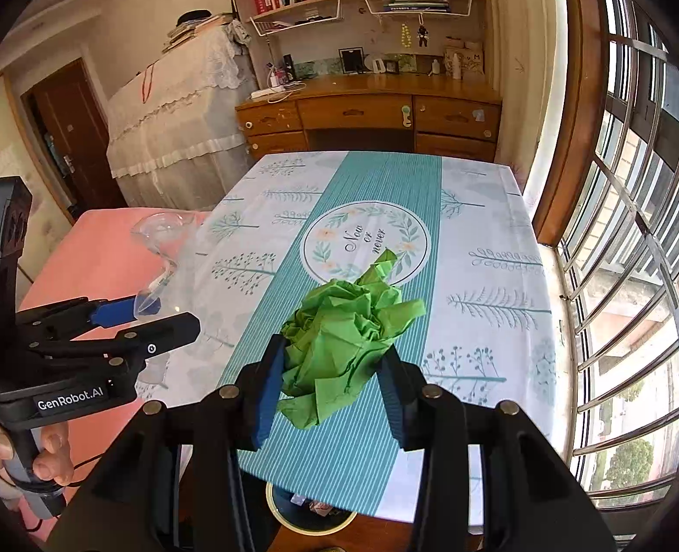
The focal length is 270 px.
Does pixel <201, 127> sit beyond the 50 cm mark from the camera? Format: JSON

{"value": true}

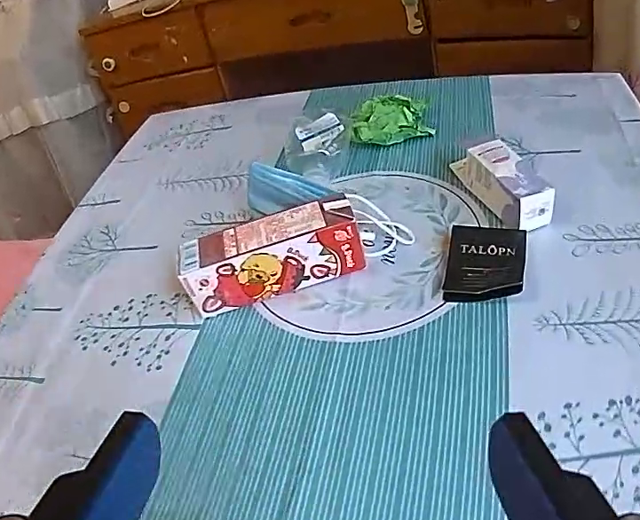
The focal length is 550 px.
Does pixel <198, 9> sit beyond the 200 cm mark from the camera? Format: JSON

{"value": false}

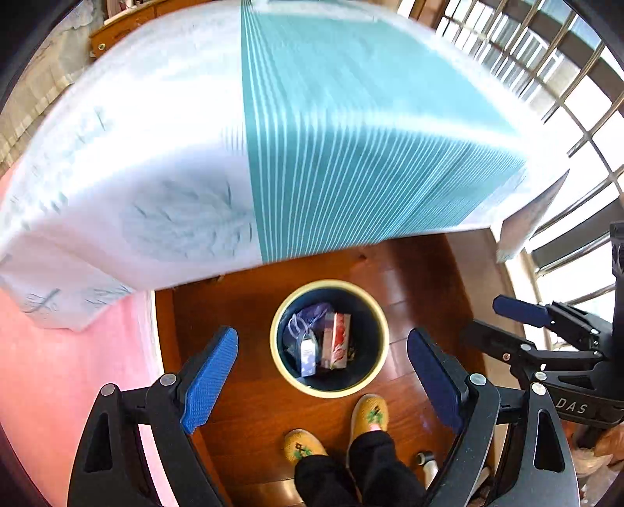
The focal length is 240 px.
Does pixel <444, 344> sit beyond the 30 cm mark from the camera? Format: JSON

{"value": true}

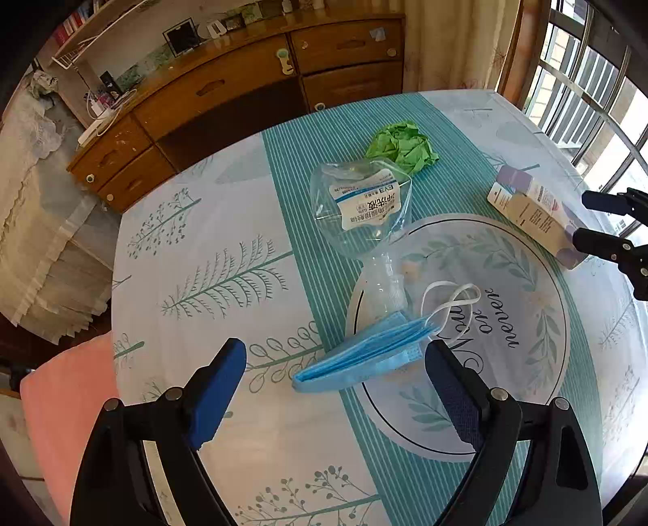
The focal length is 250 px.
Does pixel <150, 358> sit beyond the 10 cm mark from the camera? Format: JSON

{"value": true}

